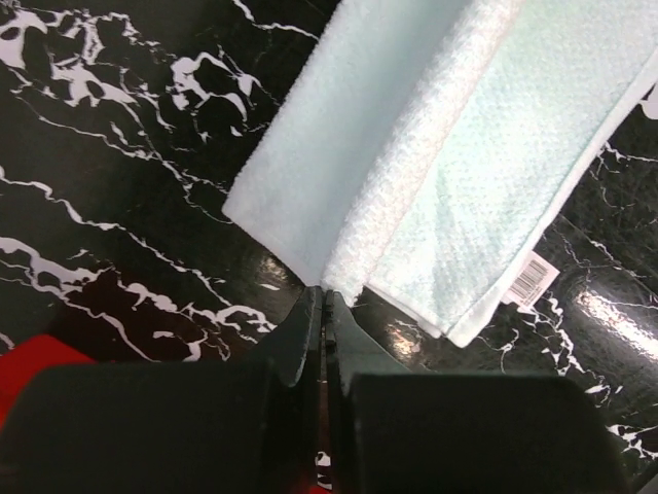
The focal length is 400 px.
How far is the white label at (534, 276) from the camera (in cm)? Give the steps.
Actual size ≈ 2.9 cm
Edges: (516, 301), (546, 261)
Apparent size = √((546 − 516)² + (301 − 261)²) = 50 px
Distance = focal length × actual size ÷ apparent size = 400 × 2.9 ÷ 50 = 23.2 cm
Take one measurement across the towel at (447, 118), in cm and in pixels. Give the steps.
Actual size ≈ 15.4 cm
Edges: (325, 34), (564, 200)
Apparent size = √((564 − 325)² + (200 − 34)²) = 291 px
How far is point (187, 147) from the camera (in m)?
0.206
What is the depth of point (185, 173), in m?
0.209
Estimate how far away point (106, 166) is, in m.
0.206
